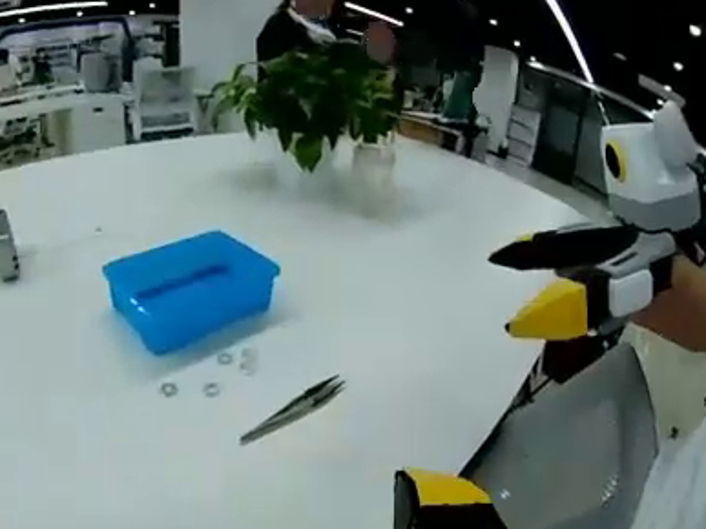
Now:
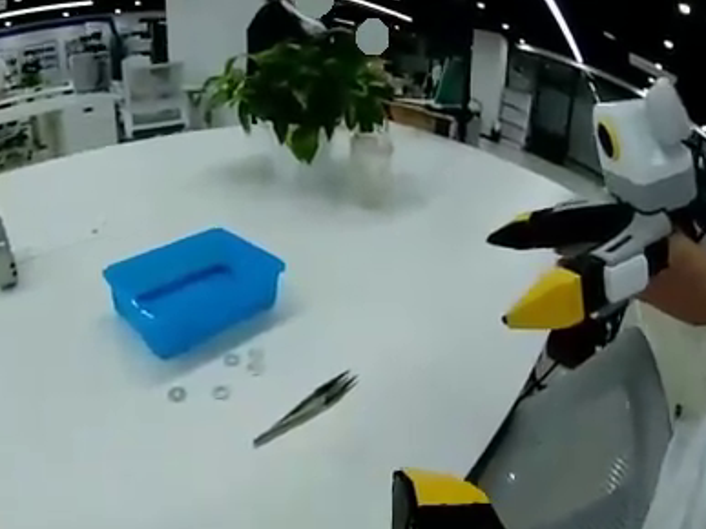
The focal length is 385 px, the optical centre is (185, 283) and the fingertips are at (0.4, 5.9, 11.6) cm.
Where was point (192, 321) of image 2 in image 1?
[188, 320]
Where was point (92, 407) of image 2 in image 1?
[87, 400]
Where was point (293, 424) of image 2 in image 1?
[281, 423]
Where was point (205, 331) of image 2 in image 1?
[200, 329]
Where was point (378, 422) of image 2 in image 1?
[368, 426]
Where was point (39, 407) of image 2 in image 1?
[35, 399]
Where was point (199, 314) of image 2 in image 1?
[195, 313]
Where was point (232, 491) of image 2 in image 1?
[220, 487]
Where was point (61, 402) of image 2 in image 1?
[57, 394]
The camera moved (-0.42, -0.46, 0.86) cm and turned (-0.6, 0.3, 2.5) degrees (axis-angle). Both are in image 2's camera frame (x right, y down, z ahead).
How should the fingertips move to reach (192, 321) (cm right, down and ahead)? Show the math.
In image 1: (188, 320)
Lens distortion: small
Without the rotation = (188, 320) rotated by (0.6, -0.3, -2.5) degrees = (188, 316)
Parallax in y = 316 - 321 = -5 px, too small to triangulate
Estimated depth: about 36.0 cm
Right of the camera = (x - centre x) * depth / focal length = (192 - 185) * 36.0 / 385 = 0.7 cm
Down from the camera = (y - centre y) * depth / focal length = (321 - 283) * 36.0 / 385 = 3.6 cm
Offset = (right, down, depth) - fingertips = (0.7, 3.6, 36.0) - (0.4, 5.9, 11.6) = (0.3, -2.3, 24.4) cm
Between the fingers? no
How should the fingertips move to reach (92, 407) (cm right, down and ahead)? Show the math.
In image 1: (87, 400)
Lens distortion: small
Without the rotation = (87, 400) rotated by (0.6, -0.3, -2.5) degrees = (90, 400)
Parallax in y = 400 - 407 = -7 px, too small to triangulate
Estimated depth: about 32.0 cm
Right of the camera: about -8.2 cm
Down from the camera: about 10.9 cm
Offset = (right, down, depth) - fingertips = (-8.2, 10.9, 32.0) - (0.4, 5.9, 11.6) = (-8.6, 5.0, 20.4) cm
Between the fingers? no
